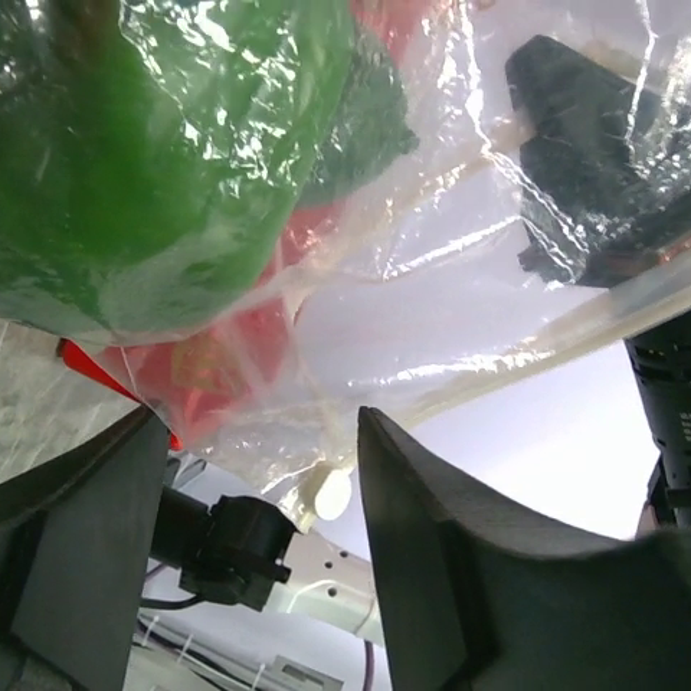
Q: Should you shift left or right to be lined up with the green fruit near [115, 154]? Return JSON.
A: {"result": "left"}
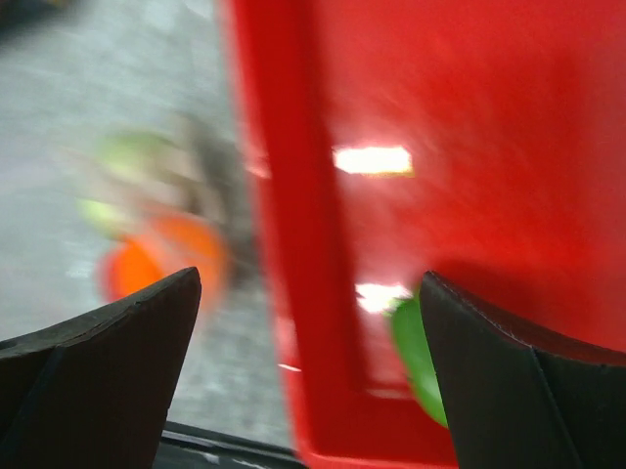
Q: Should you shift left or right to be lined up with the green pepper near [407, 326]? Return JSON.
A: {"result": "right"}
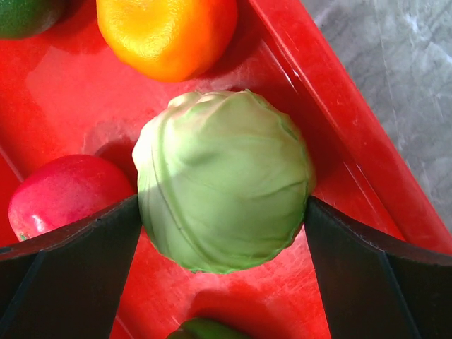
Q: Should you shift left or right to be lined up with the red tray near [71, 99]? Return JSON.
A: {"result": "left"}
